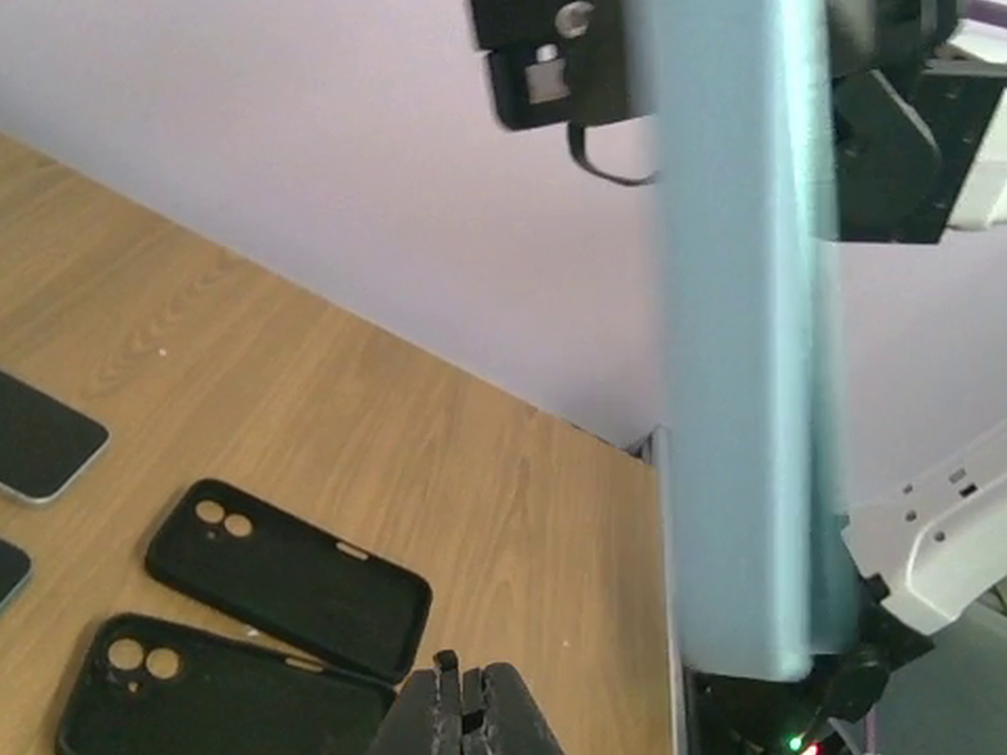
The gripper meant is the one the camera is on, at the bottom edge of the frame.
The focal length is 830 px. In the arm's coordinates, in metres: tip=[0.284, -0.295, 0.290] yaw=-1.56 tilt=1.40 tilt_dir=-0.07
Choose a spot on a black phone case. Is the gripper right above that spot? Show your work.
Black phone case: at (286, 577)
Going straight down, the gripper lands: below the picture
Error right in the picture ≈ 0.017 m
Error up in the picture ≈ 0.255 m
Picture right, in the arm's axes = (cos(yaw), sin(yaw)) = (cos(-1.56), sin(-1.56)) = (0.011, -1.000)
Picture up, in the arm's axes = (-sin(yaw), cos(yaw)) = (1.000, 0.011)
Move = error right × picture right + error up × picture up = 0.017 × (0.011, -1.000) + 0.255 × (1.000, 0.011) = (0.255, -0.014) m
Target = tip + move = (0.284, -0.295) + (0.255, -0.014) = (0.539, -0.309) m
Length of the move = √(0.255² + (-0.014)²) = 0.255 m
Lined up (within 0.02 m)? 0.255 ≥ 0.02, so no
